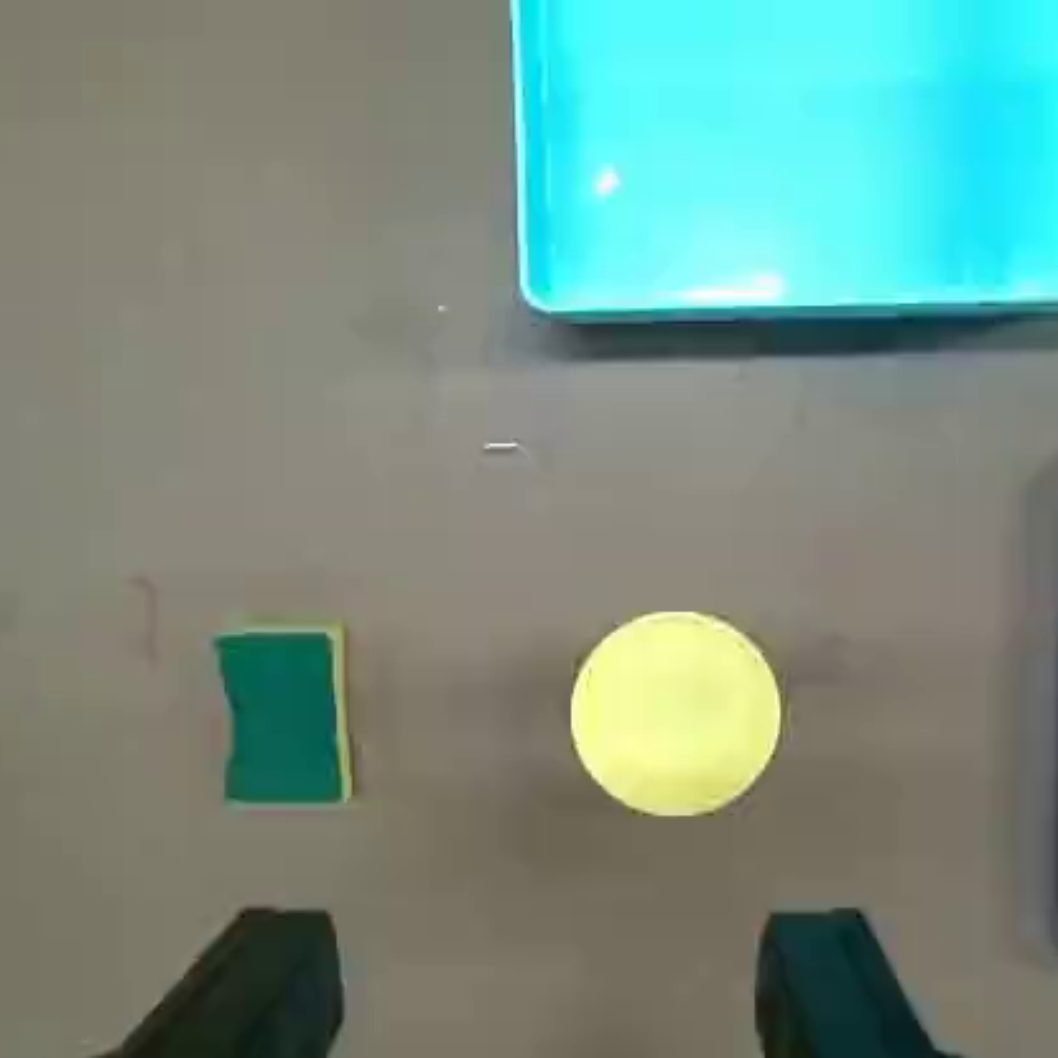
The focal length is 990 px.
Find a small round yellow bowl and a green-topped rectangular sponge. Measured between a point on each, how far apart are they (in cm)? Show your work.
Small round yellow bowl: pixel (676, 702), depth ≈ 57.5 cm
Green-topped rectangular sponge: pixel (281, 674), depth ≈ 58.7 cm
Gap in the image plane ≈ 23.5 cm
Depth gap = 58.7 − 57.5 = 1.2 cm
Total distance = √(gap in the image plane² + depth gap²) = √(23.5² + 1.2²) = 23.5 cm
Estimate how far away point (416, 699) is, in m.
0.60
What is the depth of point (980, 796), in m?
0.62
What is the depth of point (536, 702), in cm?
60.3
